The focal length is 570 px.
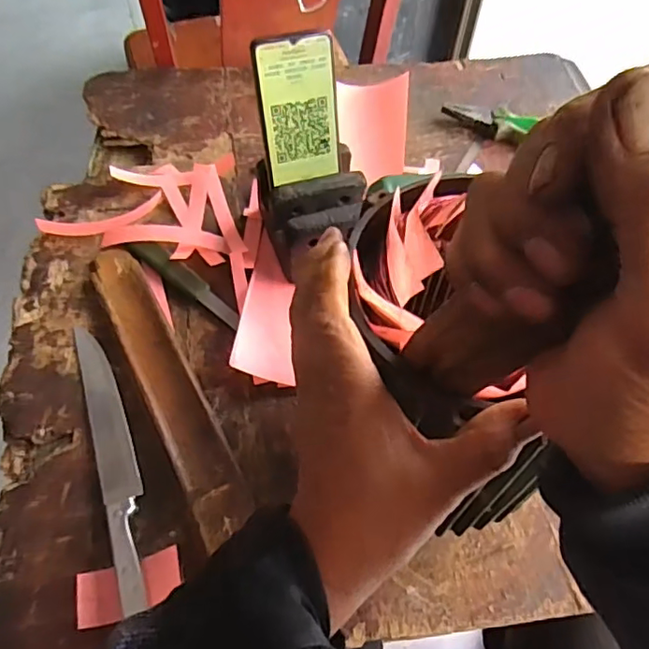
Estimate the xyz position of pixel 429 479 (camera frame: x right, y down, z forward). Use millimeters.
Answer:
(48, 70, 261)

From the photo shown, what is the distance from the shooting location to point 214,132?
733mm

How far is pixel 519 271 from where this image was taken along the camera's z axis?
0.183 metres

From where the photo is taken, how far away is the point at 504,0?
1301 millimetres

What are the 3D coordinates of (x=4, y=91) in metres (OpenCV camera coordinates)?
(-0.924, -0.673, 1.653)

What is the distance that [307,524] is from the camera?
0.917 feet

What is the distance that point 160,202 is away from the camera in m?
0.650

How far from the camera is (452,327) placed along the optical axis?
0.246 meters

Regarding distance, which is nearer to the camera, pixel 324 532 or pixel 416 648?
pixel 324 532

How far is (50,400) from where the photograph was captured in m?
0.515

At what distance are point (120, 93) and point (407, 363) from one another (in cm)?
64.6

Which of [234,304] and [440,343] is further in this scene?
[234,304]

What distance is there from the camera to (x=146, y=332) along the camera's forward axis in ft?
1.782

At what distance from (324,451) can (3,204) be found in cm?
155.3

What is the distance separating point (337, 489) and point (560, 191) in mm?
170

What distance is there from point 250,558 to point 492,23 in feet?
4.671

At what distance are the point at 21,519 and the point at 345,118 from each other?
63.9 cm

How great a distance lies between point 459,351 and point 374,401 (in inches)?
1.88

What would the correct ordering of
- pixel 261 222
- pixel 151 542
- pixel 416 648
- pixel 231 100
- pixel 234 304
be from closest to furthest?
pixel 151 542
pixel 234 304
pixel 261 222
pixel 231 100
pixel 416 648

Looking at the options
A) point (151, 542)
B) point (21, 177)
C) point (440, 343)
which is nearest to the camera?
point (440, 343)

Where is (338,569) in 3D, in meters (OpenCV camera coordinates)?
(0.007, 0.114, 0.266)

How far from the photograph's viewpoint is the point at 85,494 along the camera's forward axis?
1.552 ft

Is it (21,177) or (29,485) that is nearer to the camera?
(29,485)
